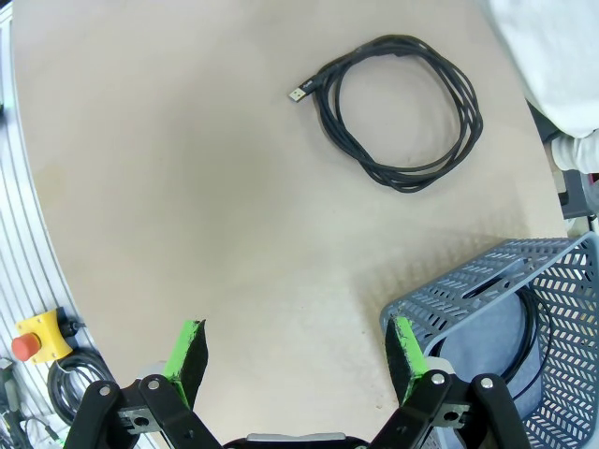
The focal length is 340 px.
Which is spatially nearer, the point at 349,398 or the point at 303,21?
the point at 303,21

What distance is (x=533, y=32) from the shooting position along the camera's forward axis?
0.960 feet

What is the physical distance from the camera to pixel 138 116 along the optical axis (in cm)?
31.0

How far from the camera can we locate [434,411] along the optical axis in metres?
0.077

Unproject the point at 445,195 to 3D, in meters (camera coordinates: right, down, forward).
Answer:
(0.160, -0.041, 0.344)

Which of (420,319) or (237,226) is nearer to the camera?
(420,319)

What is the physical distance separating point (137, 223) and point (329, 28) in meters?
0.290

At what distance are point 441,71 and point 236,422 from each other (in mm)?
447

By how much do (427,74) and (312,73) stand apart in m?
0.132

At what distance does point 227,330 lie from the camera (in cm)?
32.8

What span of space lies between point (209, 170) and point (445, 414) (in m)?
0.292

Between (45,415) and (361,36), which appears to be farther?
(45,415)

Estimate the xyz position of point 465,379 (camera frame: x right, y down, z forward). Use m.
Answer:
(0.203, 0.179, 0.352)

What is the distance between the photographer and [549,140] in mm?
366

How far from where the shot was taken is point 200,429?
7.2cm

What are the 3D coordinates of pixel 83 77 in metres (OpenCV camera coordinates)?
(-0.242, -0.175, 0.300)

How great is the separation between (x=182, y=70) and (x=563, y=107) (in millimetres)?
450

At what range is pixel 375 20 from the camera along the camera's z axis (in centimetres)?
32.8

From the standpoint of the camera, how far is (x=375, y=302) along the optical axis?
1.120ft

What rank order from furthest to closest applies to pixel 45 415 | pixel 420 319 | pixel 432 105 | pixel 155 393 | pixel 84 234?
1. pixel 45 415
2. pixel 432 105
3. pixel 84 234
4. pixel 420 319
5. pixel 155 393

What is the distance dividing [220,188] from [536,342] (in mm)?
440

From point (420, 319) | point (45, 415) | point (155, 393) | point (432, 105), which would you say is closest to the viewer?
point (155, 393)

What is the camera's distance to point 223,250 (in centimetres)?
32.4
